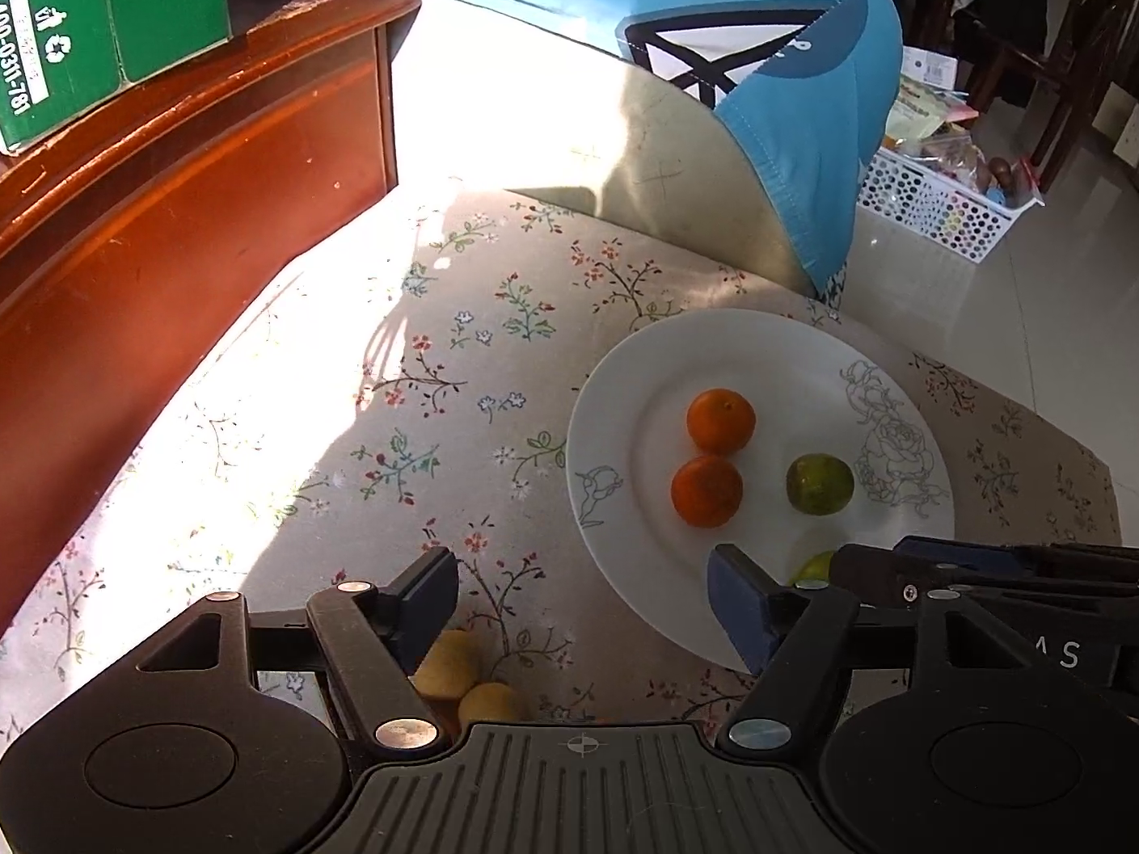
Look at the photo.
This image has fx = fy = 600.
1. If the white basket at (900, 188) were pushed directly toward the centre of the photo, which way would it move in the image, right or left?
left
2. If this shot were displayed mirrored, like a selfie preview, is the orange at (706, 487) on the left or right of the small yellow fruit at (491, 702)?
left
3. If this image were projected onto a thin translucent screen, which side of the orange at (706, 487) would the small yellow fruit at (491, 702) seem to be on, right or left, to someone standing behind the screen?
right
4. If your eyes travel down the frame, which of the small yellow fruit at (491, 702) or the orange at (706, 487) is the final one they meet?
the small yellow fruit
